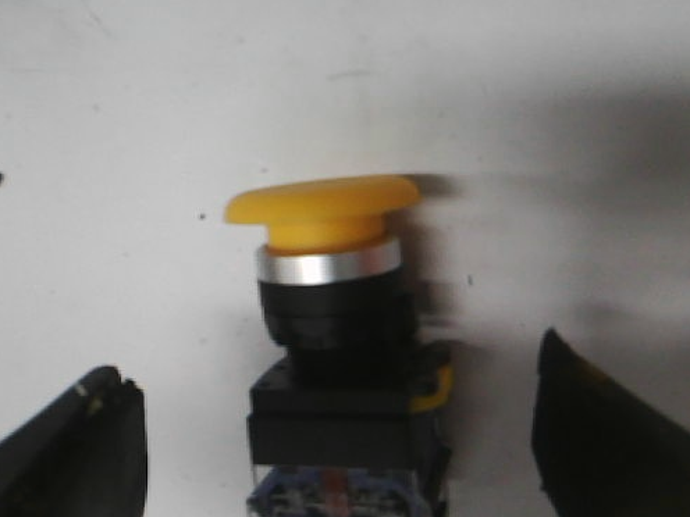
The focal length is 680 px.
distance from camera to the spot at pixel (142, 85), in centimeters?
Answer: It's roughly 16.3 centimeters from the lens.
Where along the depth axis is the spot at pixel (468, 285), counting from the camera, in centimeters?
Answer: It's roughly 14.9 centimeters from the lens.
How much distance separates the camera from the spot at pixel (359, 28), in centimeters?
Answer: That's 14.7 centimeters.
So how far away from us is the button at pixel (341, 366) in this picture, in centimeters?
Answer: It's roughly 13.3 centimeters from the lens.
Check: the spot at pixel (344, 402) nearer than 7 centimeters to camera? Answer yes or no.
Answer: no
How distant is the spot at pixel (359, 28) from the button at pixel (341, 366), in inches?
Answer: Around 2.8 inches.
